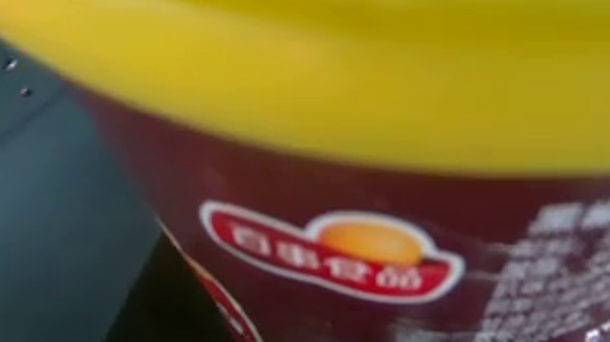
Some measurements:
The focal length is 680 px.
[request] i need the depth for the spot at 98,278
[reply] 0.333 m.
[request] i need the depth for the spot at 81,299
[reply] 0.328 m.
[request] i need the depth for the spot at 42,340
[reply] 0.319 m.
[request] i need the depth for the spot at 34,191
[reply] 0.354 m.
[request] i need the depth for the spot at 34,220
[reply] 0.347 m.
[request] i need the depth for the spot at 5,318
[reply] 0.324 m.
